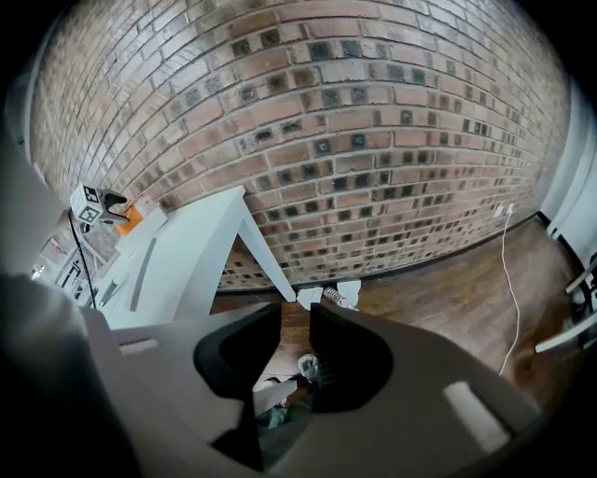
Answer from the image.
Operator: Which of the spot at pixel <395, 136> and the spot at pixel <295, 304> is at the greater distance from the camera?
Robot: the spot at pixel <295, 304>
Operator: depth from camera for the spot at pixel <218, 304>
Spell it out.
Robot: one hundred three centimetres
Operator: I need the actual distance from the spot at pixel <395, 136> to the spot at pixel <218, 304>, not the on-screen one. Spell it out.
Robot: one hundred forty-nine centimetres
Operator: camera distance: the spot at pixel <242, 272> less than the spot at pixel <365, 220>? Return a boolean.
Robot: false
